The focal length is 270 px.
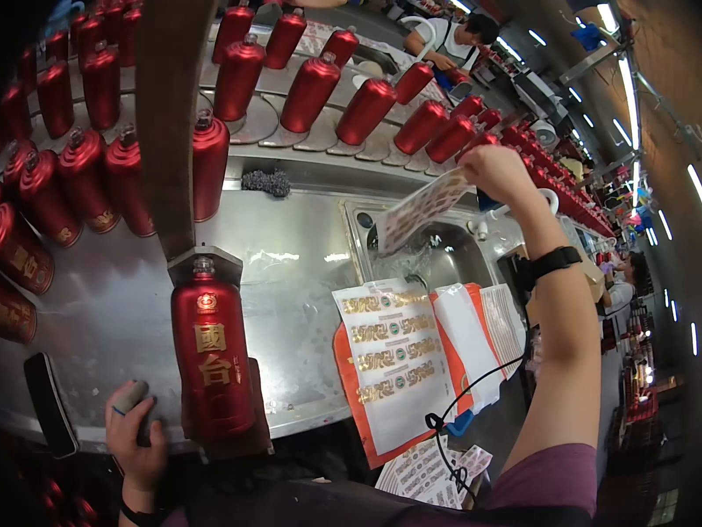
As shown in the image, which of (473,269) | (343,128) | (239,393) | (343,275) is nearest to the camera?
(239,393)

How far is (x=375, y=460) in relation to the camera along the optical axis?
361 millimetres

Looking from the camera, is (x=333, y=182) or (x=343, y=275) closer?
(x=343, y=275)

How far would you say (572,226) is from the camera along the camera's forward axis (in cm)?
122.0

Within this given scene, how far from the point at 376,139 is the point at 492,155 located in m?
0.402

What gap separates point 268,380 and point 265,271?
0.558ft

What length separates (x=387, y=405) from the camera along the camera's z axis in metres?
0.406

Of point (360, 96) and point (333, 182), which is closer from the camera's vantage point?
point (360, 96)

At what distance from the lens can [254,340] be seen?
36.9 cm

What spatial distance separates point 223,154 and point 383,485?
0.854 meters

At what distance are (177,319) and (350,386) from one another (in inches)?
10.98

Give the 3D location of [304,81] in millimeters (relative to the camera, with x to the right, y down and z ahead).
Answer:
(-98, -350, 433)

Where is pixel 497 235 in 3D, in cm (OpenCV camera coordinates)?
(40.0, -7.7, 66.2)

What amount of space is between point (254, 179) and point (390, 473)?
32.37 inches

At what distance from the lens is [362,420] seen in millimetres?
379

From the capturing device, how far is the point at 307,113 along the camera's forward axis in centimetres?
50.0

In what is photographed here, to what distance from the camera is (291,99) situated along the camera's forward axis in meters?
0.470

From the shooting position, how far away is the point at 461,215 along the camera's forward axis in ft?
2.468

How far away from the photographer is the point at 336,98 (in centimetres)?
66.6

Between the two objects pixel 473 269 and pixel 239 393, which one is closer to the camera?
pixel 239 393

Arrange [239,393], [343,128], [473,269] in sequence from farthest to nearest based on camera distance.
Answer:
[473,269] → [343,128] → [239,393]

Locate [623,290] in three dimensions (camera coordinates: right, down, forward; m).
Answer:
(2.211, 0.217, 1.343)

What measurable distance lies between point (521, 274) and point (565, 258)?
0.065 m
